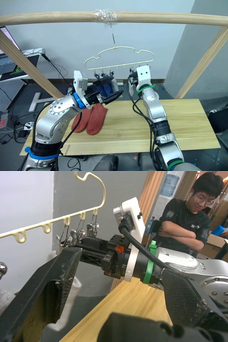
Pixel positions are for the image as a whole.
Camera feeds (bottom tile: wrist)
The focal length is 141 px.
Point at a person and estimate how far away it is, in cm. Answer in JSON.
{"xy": [187, 217], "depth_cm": 105.5}
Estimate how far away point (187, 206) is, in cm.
105.6
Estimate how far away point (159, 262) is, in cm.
16.2
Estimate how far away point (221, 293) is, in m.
0.19
